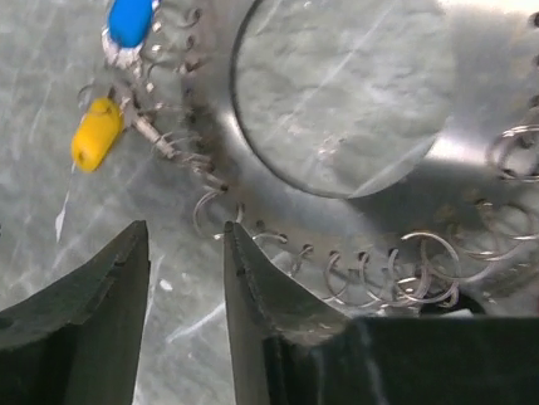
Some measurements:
Q: If the picture stays fixed, which way must the frame move to put the yellow key at 101,126 in the centre, left or right?
A: Left
Q: Starting a slow upward pan at the bottom of the picture, which would a viewer see before the other: the blue key at 130,16 or the yellow key at 101,126?
A: The yellow key
